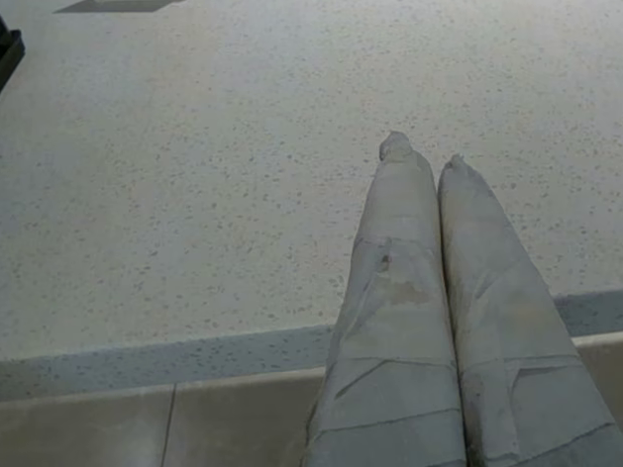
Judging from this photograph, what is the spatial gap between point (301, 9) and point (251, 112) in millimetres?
158

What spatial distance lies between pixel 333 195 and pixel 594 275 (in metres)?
0.159

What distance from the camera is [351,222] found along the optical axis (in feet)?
1.228

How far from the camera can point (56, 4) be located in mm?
664

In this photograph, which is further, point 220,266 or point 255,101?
point 255,101

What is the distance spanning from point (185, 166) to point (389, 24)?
220 mm

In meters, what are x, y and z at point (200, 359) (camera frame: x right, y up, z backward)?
(-0.056, -0.065, -0.339)

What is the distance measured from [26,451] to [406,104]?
47.83 inches

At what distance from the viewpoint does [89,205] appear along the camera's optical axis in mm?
425

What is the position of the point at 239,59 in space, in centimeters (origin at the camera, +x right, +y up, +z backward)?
(-5.7, 14.1, -52.7)

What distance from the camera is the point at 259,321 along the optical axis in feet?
1.092

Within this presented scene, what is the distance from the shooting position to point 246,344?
33.2 centimetres

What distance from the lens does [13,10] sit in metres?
0.671

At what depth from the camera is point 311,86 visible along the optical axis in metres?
0.483

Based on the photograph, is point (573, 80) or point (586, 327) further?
point (573, 80)

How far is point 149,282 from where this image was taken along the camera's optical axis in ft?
1.200

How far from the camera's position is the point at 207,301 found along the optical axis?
0.348 m

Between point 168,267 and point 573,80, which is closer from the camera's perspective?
point 168,267

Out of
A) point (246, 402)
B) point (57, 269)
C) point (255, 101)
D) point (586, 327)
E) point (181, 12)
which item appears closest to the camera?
point (586, 327)

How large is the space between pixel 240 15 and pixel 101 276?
0.310 metres

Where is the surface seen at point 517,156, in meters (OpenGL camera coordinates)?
(0.130, 0.048, -0.387)

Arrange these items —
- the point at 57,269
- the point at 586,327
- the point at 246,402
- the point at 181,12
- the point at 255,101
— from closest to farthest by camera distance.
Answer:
the point at 586,327 → the point at 57,269 → the point at 255,101 → the point at 181,12 → the point at 246,402

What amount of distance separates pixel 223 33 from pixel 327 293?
1.046ft
